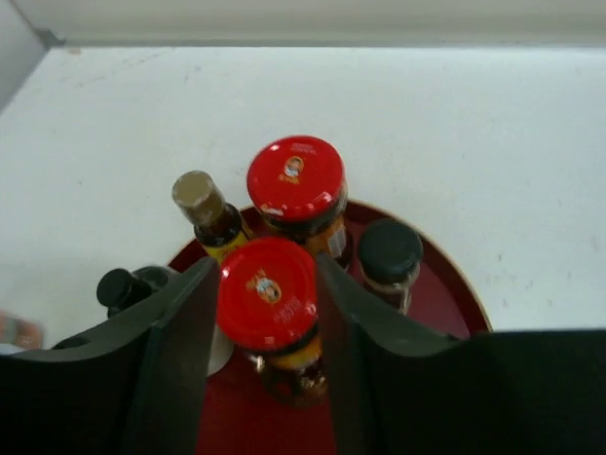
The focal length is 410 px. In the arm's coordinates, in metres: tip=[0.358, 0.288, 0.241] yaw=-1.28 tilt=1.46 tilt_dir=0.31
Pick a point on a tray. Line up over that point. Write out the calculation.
Tray: pixel (441, 302)
Where the gripper would land: (303, 331)
Offset right in the image ≈ 0.098 m
Offset up in the image ≈ 0.054 m
Image right, in the arm's axes = (cos(yaw), sin(yaw)) = (cos(-1.28), sin(-1.28)) = (0.287, -0.958)
Image up, in the arm's axes = (-sin(yaw), cos(yaw)) = (0.958, 0.287)
Move = offset right × image right + offset up × image up = 0.098 × (0.287, -0.958) + 0.054 × (0.958, 0.287) = (0.080, -0.078) m
New position = tip + move = (0.358, 0.288) + (0.080, -0.078) = (0.438, 0.210) m
Distance to move = √(0.080² + (-0.078)²) = 0.112 m
Already lined up (within 0.02 m)? 0.112 ≥ 0.02, so no
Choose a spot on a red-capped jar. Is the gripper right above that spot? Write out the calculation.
Red-capped jar: pixel (268, 283)
Where the gripper would land: (303, 331)
Offset right in the image ≈ -0.018 m
Offset up in the image ≈ 0.027 m
Image right, in the arm's axes = (cos(yaw), sin(yaw)) = (cos(-1.28), sin(-1.28)) = (0.287, -0.958)
Image up, in the arm's axes = (-sin(yaw), cos(yaw)) = (0.958, 0.287)
Move = offset right × image right + offset up × image up = -0.018 × (0.287, -0.958) + 0.027 × (0.958, 0.287) = (0.021, 0.025) m
New position = tip + move = (0.358, 0.288) + (0.021, 0.025) = (0.379, 0.313) m
Distance to move = √(0.021² + 0.025²) = 0.033 m
Lined up (within 0.02 m)? 0.033 ≥ 0.02, so no
